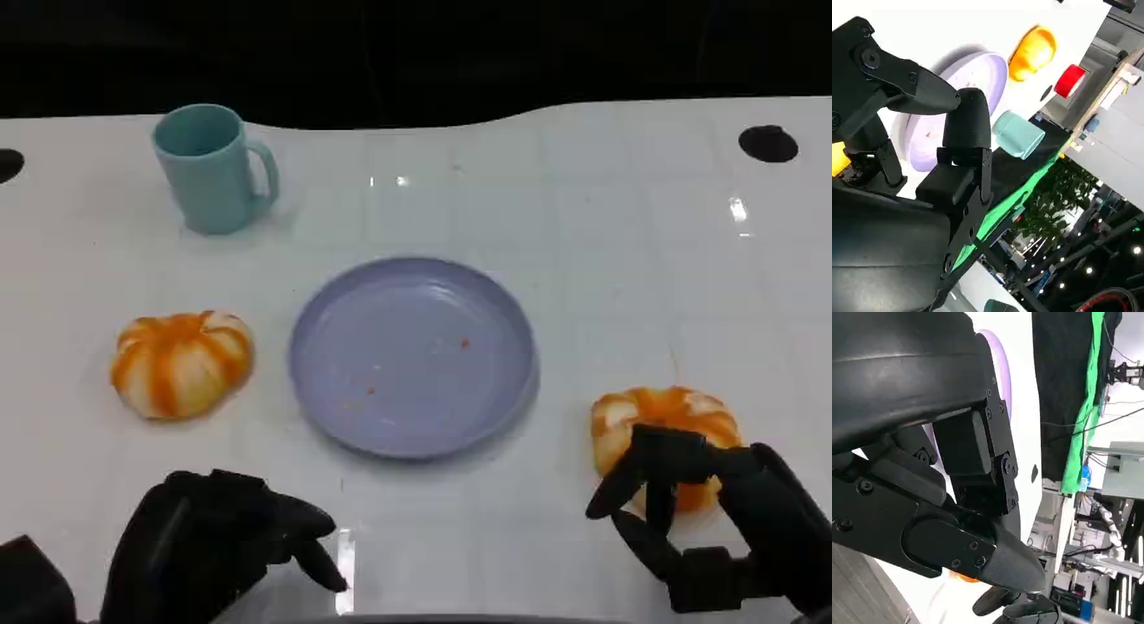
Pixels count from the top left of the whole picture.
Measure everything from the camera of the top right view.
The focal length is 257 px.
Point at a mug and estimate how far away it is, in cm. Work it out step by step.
Pixel: (1018, 134)
Edge pixels: (1005, 150), (1026, 120)
Span in pixels = √((1026 − 1005)² + (150 − 120)²) = 37 px
Actual span ≈ 8.3 cm
Depth = focal length × actual span / span in pixels = 257 × 8.3 / 37 = 57.7 cm
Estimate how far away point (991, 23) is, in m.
0.31
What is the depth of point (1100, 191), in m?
4.29
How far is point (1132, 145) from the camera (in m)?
2.22
